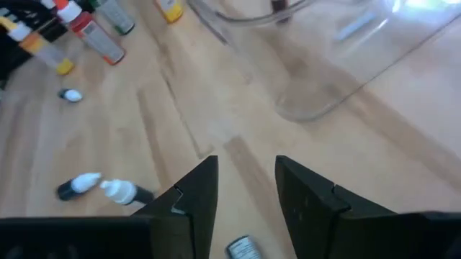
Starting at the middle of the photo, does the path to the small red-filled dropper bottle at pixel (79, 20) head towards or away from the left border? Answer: towards
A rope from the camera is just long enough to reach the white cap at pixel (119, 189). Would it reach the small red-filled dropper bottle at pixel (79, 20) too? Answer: no
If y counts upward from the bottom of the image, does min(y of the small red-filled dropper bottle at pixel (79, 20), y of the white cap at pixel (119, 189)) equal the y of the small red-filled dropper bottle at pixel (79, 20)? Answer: no
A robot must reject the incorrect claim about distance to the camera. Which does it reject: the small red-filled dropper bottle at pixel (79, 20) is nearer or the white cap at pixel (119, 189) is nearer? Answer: the small red-filled dropper bottle is nearer
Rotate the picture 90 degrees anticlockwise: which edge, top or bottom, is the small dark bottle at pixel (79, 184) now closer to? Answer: bottom
